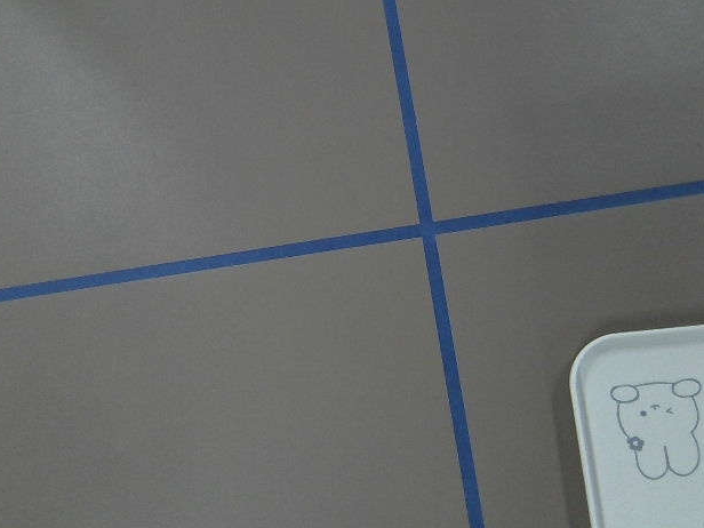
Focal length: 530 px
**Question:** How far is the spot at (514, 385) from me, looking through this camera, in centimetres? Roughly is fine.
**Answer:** 37 cm

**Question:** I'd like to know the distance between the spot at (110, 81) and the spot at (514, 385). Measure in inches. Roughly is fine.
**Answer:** 16 in

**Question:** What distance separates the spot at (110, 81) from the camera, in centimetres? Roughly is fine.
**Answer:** 44 cm

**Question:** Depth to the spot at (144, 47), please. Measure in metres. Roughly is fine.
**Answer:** 0.44 m

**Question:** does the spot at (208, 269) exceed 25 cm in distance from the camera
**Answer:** yes

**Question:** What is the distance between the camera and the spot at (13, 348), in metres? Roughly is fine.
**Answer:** 0.41 m

